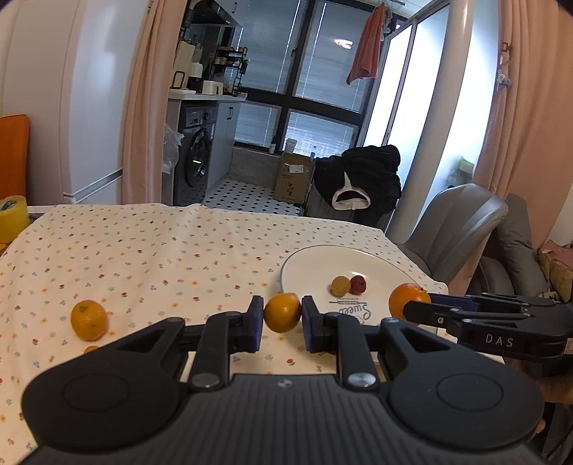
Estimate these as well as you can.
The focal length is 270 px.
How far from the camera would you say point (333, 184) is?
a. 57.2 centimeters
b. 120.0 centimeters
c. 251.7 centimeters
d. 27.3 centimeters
b. 120.0 centimeters
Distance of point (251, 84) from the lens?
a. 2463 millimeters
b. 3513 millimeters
a. 2463 millimeters
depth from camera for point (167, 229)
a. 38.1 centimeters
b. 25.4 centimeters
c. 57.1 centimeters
a. 38.1 centimeters
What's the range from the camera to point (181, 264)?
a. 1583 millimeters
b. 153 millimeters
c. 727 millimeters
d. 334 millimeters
d. 334 millimeters
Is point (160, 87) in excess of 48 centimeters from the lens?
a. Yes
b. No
a. Yes
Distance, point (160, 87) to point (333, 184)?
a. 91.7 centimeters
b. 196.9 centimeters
a. 91.7 centimeters
